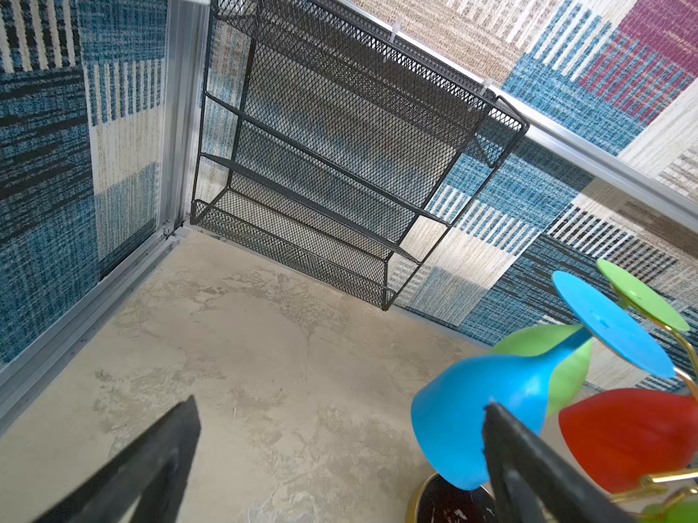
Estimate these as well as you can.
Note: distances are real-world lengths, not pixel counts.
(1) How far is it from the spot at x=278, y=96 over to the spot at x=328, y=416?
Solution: About 0.440 metres, straight-line.
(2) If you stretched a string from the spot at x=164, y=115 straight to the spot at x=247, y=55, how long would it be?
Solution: About 0.155 metres.
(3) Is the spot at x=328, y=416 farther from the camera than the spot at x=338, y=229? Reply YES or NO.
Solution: NO.
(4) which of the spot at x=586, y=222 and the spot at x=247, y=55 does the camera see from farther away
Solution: the spot at x=586, y=222
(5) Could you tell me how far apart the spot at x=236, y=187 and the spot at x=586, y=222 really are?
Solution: Approximately 0.615 metres.
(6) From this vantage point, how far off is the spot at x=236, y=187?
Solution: 0.504 metres from the camera.
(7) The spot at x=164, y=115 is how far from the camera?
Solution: 0.436 metres.
